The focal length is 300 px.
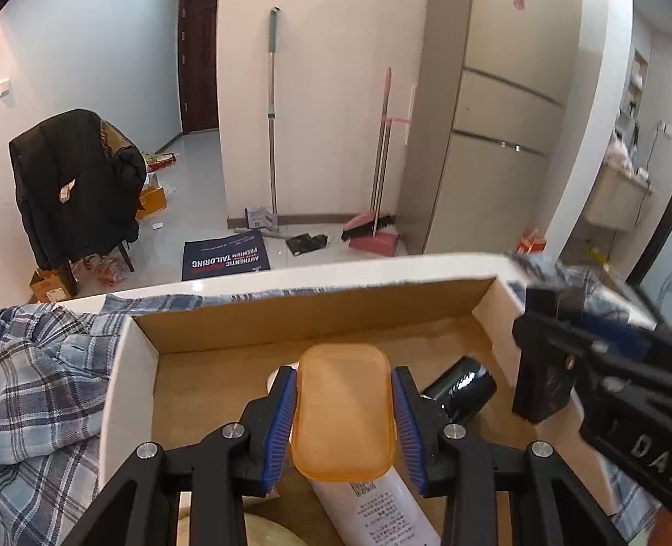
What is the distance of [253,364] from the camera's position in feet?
0.55

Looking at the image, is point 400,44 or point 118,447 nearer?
point 118,447

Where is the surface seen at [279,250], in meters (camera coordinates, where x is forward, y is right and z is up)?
(1.486, -0.283, 0.117)

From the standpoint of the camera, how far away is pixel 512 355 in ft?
0.55

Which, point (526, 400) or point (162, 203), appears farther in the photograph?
point (162, 203)

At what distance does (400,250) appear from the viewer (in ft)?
5.03

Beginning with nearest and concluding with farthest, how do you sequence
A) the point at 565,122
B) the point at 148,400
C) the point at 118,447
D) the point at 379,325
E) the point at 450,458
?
the point at 450,458, the point at 118,447, the point at 148,400, the point at 379,325, the point at 565,122

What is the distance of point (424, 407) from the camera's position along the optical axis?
8.6 cm

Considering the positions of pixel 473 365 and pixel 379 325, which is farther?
pixel 379 325

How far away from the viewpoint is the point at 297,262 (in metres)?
1.42

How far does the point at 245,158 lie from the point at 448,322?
1428 millimetres

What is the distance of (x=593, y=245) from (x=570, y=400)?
2.76m

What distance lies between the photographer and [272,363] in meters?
0.17

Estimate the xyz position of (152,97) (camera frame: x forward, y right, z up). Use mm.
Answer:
(2420, -2027, 1989)

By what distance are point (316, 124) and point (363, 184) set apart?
41.2cm

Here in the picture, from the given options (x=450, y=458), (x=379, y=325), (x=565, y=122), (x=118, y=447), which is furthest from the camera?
(x=565, y=122)

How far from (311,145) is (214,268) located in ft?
2.47

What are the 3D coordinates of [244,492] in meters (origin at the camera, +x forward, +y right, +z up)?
(0.060, -0.025, -0.057)

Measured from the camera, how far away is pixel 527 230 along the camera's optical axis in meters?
1.39

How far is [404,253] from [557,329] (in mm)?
1441

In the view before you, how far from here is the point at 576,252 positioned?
1787 mm

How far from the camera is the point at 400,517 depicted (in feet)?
0.32

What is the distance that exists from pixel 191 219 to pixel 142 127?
1.75 meters
